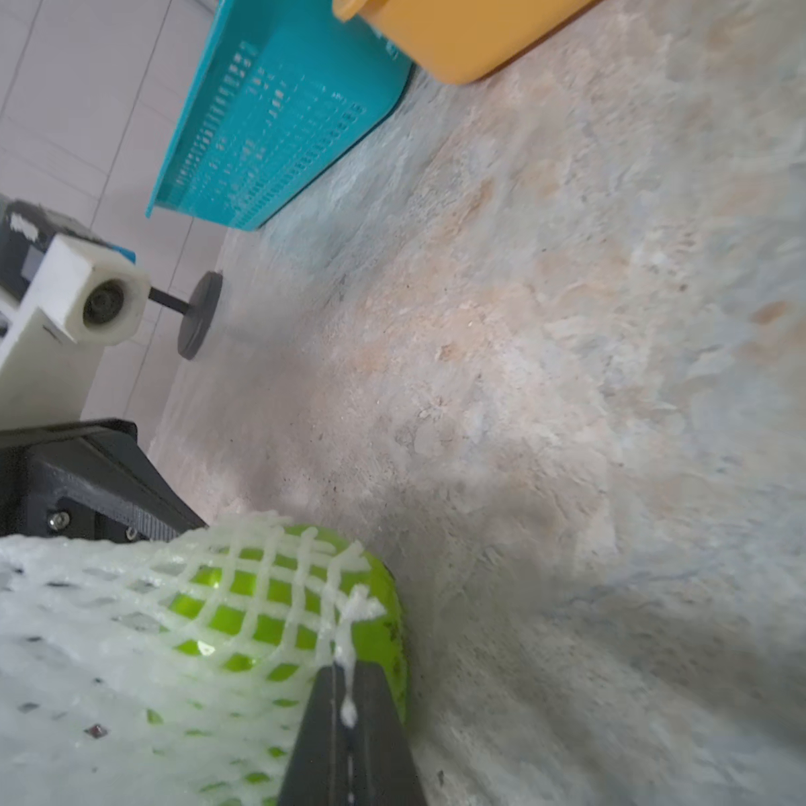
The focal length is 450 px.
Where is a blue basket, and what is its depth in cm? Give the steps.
Pixel: (299, 79)
Edges: (191, 90), (349, 147)
Size in pixels = √((349 - 191)² + (147 - 90)²) = 168 px
True size ≈ 10.3 cm
Depth = focal length × true size / size in pixels = 450 × 10.3 / 168 = 27.6 cm
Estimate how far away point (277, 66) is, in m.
0.24
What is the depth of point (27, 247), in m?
0.18
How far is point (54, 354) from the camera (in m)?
0.19
